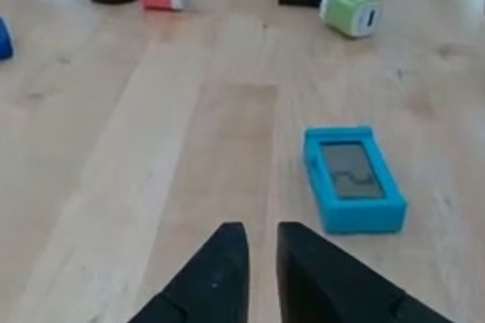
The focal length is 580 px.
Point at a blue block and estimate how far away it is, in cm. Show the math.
Position in the image: (370, 213)
Edges: (314, 193), (387, 169)
Size in the image = sqrt((387 - 314)^2 + (193 - 169)^2) = 77 px
True size ≈ 3.6 cm
Depth = focal length * true size / size in the image = 580 * 3.6 / 77 = 27.1 cm
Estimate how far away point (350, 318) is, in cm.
6.8
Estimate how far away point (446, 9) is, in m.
0.464
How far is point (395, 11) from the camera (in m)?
0.462
